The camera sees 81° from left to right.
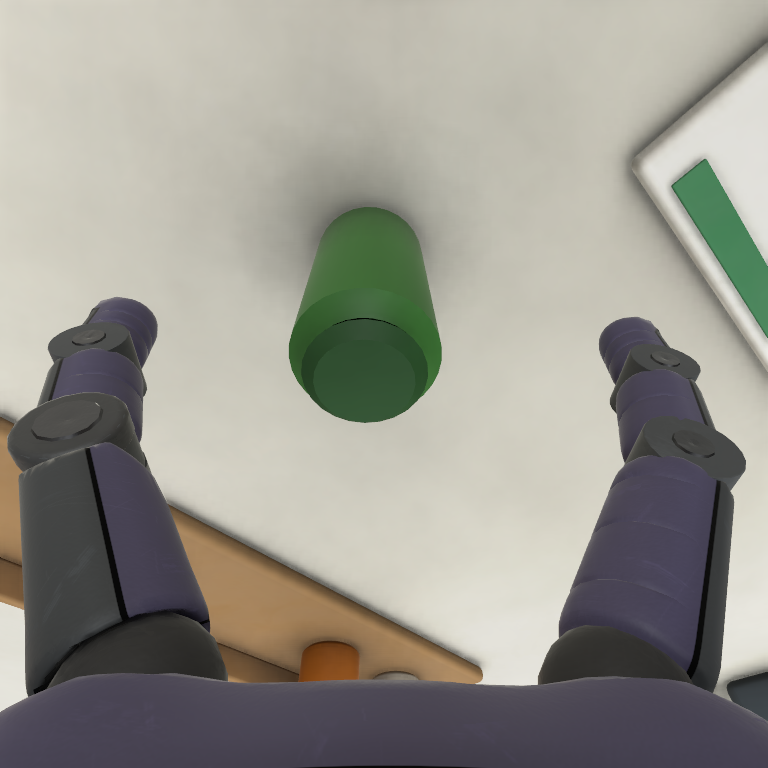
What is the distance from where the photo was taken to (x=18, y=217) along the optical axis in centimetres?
19.7

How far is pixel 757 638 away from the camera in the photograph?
446 millimetres

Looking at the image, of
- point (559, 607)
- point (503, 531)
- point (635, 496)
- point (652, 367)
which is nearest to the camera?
point (635, 496)

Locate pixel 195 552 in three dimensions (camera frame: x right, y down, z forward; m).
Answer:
(-0.136, 0.122, 0.323)

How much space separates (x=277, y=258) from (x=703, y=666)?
7.90 inches

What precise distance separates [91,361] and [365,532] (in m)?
0.268

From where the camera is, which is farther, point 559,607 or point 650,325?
point 559,607

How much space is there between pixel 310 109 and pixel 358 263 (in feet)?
0.257

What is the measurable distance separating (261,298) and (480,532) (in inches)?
9.21

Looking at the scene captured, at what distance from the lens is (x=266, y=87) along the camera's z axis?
0.169 m

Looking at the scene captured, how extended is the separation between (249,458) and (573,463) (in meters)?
0.210

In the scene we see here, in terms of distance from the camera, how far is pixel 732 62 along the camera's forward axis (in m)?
0.166

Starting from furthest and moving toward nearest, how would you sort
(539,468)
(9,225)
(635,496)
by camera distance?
(539,468) > (9,225) > (635,496)

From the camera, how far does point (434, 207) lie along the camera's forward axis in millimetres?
196

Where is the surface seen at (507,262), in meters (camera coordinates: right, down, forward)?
(0.058, -0.057, 0.211)

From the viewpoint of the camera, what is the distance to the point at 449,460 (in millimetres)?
290

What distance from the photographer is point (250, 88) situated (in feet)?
0.555

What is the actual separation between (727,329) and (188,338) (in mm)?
281

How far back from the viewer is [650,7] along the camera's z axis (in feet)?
0.512

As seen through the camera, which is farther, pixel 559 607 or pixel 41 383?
pixel 559 607

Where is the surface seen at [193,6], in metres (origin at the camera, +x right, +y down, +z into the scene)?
(-0.066, -0.130, 0.155)

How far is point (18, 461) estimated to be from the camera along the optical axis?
7.6 centimetres

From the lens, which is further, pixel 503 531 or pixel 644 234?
pixel 503 531
